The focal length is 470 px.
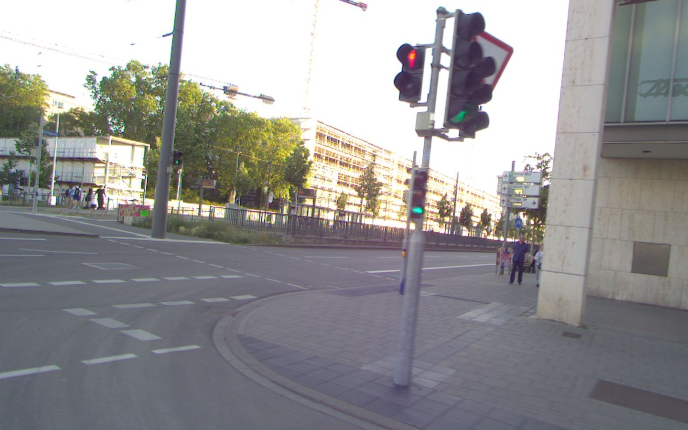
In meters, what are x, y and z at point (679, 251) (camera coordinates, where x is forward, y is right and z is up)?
(12.71, 9.61, -0.98)

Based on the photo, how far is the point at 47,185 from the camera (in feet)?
193

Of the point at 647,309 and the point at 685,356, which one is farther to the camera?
the point at 647,309

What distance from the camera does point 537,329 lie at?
26.6ft

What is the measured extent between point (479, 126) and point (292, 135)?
7705 cm

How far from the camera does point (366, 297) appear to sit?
10.3 m

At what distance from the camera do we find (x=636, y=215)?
43.9 ft

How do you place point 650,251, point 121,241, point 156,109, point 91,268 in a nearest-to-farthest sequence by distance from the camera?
1. point 91,268
2. point 650,251
3. point 121,241
4. point 156,109

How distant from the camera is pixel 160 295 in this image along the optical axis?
828 cm

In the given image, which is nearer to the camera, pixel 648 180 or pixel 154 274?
pixel 154 274

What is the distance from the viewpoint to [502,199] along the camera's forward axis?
2156 centimetres

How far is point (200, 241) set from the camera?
20.0 meters

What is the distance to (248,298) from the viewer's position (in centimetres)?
882

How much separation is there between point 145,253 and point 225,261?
6.98ft

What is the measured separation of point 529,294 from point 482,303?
338 centimetres

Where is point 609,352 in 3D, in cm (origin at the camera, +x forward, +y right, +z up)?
(685, 408, -203)

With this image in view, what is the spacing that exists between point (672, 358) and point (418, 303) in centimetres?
505

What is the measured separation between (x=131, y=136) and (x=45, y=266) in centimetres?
6495

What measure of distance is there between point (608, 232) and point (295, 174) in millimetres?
23458

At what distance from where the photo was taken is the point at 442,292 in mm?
12392

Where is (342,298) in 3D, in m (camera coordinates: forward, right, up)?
(9.80, 0.00, -1.68)

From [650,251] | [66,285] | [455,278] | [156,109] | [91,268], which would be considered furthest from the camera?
[156,109]
